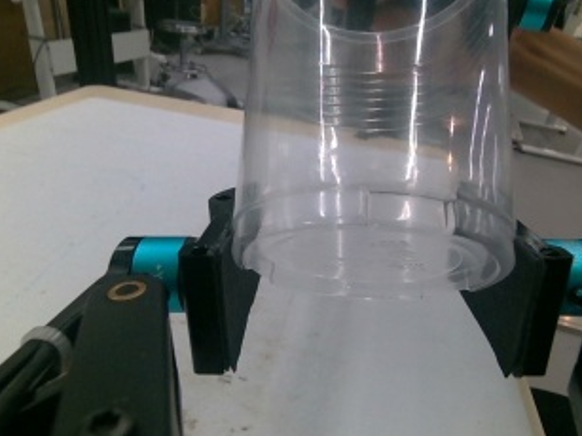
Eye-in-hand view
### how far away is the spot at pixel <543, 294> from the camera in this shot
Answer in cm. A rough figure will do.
8 centimeters

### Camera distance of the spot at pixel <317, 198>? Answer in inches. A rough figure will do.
3 inches

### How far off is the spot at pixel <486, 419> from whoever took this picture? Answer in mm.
213 millimeters

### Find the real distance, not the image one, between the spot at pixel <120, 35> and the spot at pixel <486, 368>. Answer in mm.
2576 millimeters

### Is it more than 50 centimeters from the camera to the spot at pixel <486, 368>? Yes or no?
No

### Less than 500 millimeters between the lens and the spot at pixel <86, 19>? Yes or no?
No

